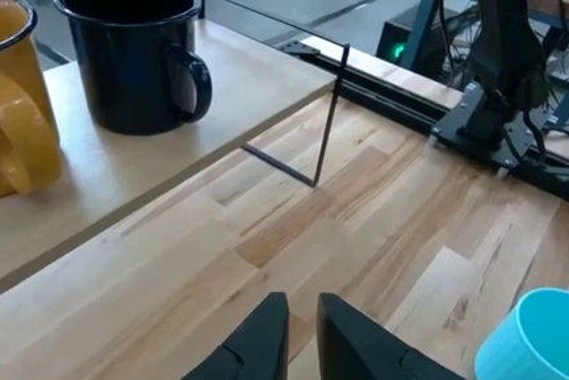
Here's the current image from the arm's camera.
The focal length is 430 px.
Question: Please state the horizontal and vertical adjustment that aligns the gripper's axis with the black mug at (142, 66).
Answer: Left: 10.1 centimeters and up: 6.9 centimeters.

Question: To center the handle at (32, 165) on the gripper's axis, what sideways and vertical motion is required?
Answer: Left: 14.6 centimeters and up: 1.3 centimeters.

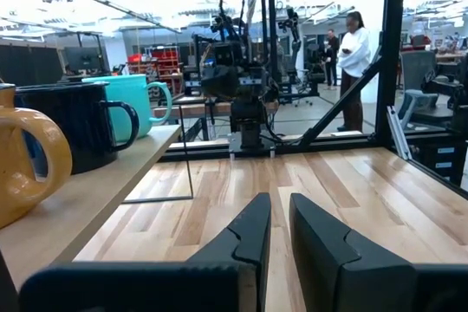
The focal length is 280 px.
Question: Please state the horizontal and vertical adjustment that aligns the gripper's axis with the handle at (111, 103).
Answer: Left: 17.6 centimeters and up: 0.6 centimeters.

Question: To center the black mug at (72, 102) on the gripper's axis, what sideways and vertical motion is required?
Answer: Left: 19.7 centimeters and up: 1.3 centimeters.

